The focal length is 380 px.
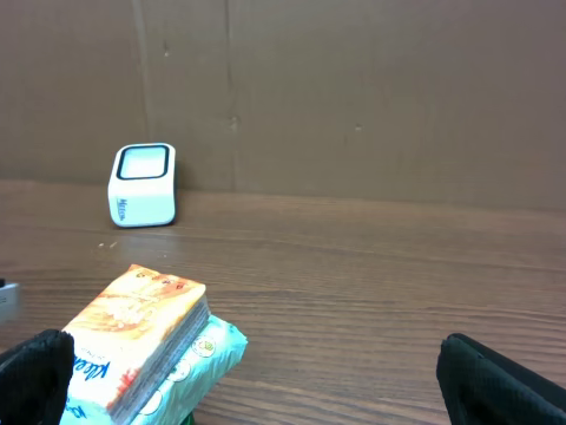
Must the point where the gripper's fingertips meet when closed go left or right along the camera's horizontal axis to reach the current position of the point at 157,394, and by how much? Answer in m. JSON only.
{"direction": "left", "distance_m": 0.050}

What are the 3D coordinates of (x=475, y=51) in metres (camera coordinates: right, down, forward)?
(0.251, -0.211, 0.514)

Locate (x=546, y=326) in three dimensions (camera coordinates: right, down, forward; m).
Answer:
(0.245, 0.106, 0.372)

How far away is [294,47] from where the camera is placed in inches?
21.33

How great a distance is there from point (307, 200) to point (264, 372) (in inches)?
13.69

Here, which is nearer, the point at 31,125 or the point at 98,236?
the point at 98,236

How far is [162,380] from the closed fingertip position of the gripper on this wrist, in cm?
10.2

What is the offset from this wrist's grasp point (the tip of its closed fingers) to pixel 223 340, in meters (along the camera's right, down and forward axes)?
(-0.025, 0.034, 0.108)

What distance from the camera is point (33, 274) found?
0.427 m

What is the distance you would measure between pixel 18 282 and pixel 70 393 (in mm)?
332

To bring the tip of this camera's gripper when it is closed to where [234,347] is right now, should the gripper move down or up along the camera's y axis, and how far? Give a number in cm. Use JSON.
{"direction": "down", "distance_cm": 3.9}

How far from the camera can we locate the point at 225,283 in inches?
16.52

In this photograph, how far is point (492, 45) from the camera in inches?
20.03

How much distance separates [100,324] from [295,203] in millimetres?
453

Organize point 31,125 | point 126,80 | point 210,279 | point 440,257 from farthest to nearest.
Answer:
point 31,125
point 126,80
point 440,257
point 210,279

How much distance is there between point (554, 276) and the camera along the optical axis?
0.445 meters

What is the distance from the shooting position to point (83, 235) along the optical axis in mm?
511

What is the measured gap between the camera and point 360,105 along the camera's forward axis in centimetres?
56.3

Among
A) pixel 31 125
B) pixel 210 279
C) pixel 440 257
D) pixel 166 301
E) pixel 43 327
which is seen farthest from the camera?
pixel 31 125

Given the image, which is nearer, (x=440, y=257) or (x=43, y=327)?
(x=43, y=327)

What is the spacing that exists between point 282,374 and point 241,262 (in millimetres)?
170

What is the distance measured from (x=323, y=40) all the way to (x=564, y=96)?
0.324m

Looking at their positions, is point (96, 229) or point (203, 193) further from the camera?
point (203, 193)

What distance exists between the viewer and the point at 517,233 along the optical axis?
535mm

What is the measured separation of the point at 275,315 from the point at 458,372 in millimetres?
298

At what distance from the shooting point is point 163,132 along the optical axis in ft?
2.045

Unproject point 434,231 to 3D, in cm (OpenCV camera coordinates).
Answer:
(20.5, 2.6, 53.4)
